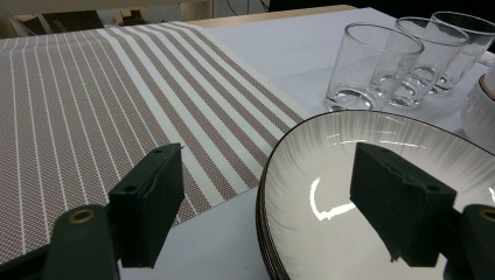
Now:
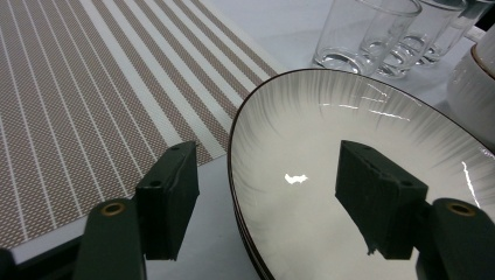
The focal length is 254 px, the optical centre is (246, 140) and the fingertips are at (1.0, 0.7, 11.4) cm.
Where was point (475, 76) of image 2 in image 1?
[488, 104]
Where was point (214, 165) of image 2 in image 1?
[239, 200]
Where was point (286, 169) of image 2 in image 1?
[315, 207]
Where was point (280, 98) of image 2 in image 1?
[304, 141]
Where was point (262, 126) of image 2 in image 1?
[289, 169]
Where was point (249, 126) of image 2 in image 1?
[278, 171]
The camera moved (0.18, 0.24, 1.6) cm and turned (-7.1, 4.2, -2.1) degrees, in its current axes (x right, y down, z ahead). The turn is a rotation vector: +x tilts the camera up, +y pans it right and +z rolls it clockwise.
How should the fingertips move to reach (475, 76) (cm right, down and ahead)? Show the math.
Same point in image 1: (488, 104)
Lens distortion: small
With the camera's turn undone = (488, 104) rotated by (7.1, -4.2, 2.1) degrees = (461, 83)
Disparity in x = 461 - 475 = -14 px
Pixels from centre = 461 - 246 = 215 px
Depth = (focal length * move right - pixels from centre * move ahead) / disparity = (254 * 0.18 - 215 * 1.6) / (-14) = (45.72 - 344) / (-14) = -298.28 / (-14) = 21.3 cm
Right of the camera ≈ 19.4 cm
Down from the camera ≈ -5.4 cm
Offset = (right, down, depth) - fingertips = (19.4, -5.4, 21.3) - (1.0, 0.7, 11.4) = (18.4, -6.1, 9.9) cm
Between the fingers? no
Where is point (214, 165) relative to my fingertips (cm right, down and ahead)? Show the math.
Same point in image 1: (239, 200)
Lens distortion: small
With the camera's turn undone = (239, 200) rotated by (7.1, -4.2, 2.1) degrees = (219, 167)
Disparity in x = 219 - 214 = 5 px, too small to triangulate
Depth by eye ≈ 18.1 cm
Right of the camera = (x - centre x) * depth / focal length = (214 - 246) * 18.1 / 254 = -2.3 cm
Down from the camera = (y - centre y) * depth / focal length = (165 - 140) * 18.1 / 254 = 1.8 cm
Offset = (right, down, depth) - fingertips = (-2.3, 1.8, 18.1) - (1.0, 0.7, 11.4) = (-3.3, 1.1, 6.7) cm
Between the fingers? no
